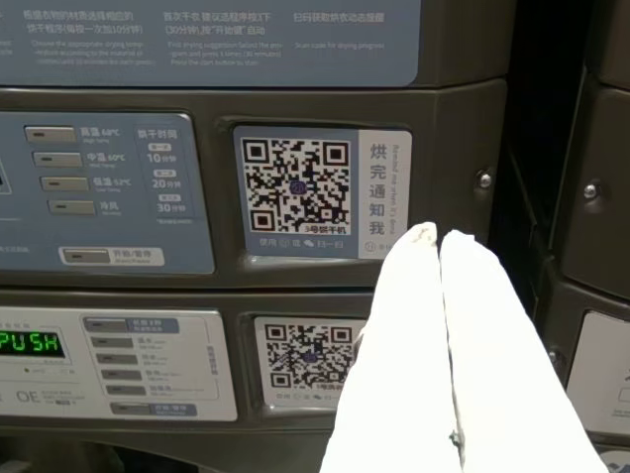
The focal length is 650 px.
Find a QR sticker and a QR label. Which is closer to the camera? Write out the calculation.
QR sticker: pixel (296, 170), depth ≈ 37.7 cm
QR label: pixel (305, 343), depth ≈ 45.6 cm
Compare the depths: 37.7 < 45.6
Closer to the camera: QR sticker
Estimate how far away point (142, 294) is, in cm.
42.4
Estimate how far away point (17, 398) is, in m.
0.486
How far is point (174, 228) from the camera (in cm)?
39.3
